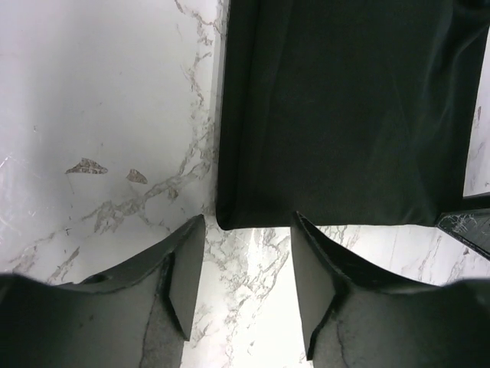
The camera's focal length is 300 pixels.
Is the gripper lined up with the black cloth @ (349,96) to within 30 millimeters? Answer in JSON.
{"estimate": false}
Robot, how far forward along the tool axis is the black cloth from your fingertips in millimetres? Answer in JSON.
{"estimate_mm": 80}
